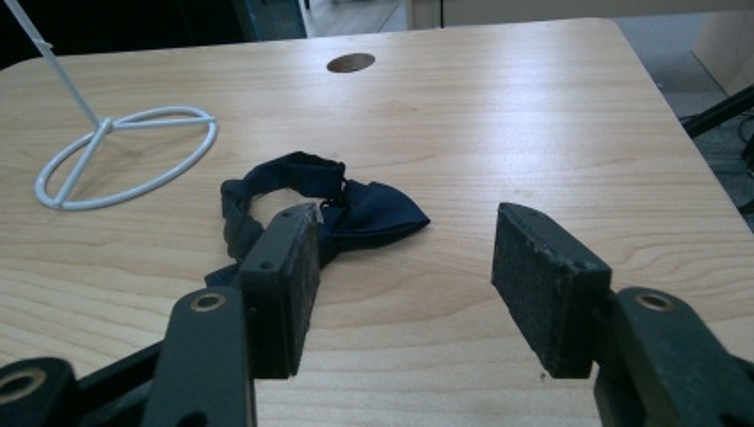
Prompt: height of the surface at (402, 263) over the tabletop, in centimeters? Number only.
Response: 0.0

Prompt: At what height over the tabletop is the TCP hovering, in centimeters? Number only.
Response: 6.4

